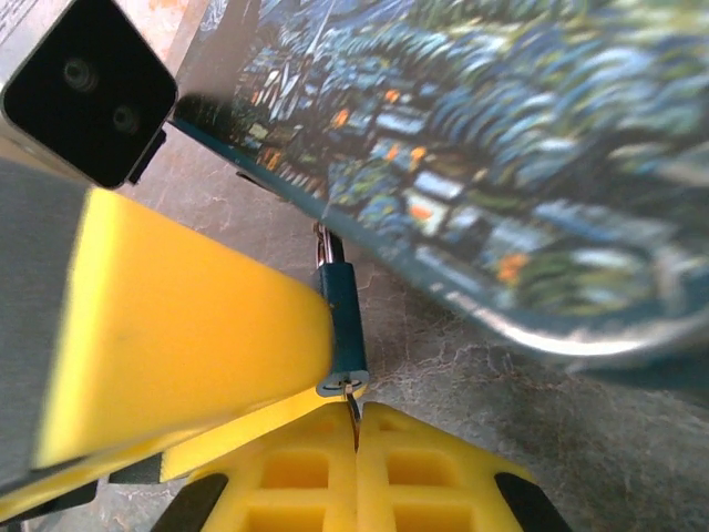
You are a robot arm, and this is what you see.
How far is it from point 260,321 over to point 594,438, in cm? 7.8 centimeters
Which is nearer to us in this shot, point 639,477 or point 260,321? point 260,321
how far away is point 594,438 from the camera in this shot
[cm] 9.3 centimeters
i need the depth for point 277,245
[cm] 21.4 centimeters
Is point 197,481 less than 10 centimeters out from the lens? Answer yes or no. yes
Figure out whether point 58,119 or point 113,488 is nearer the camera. point 58,119
